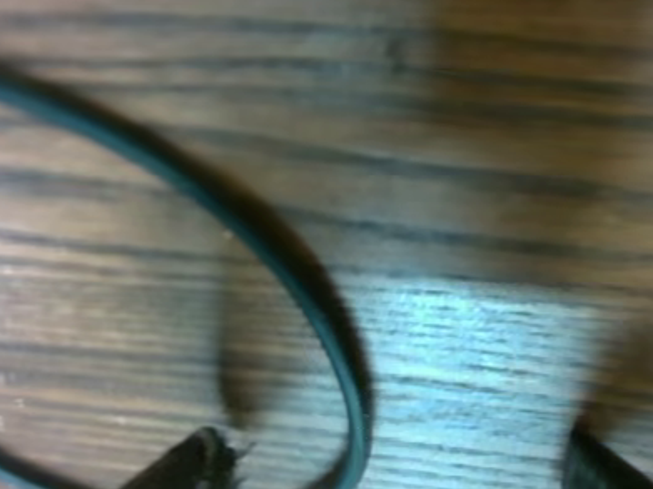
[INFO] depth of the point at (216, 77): 71 millimetres
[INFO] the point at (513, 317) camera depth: 79 millimetres
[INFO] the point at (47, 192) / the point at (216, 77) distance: 34 millimetres
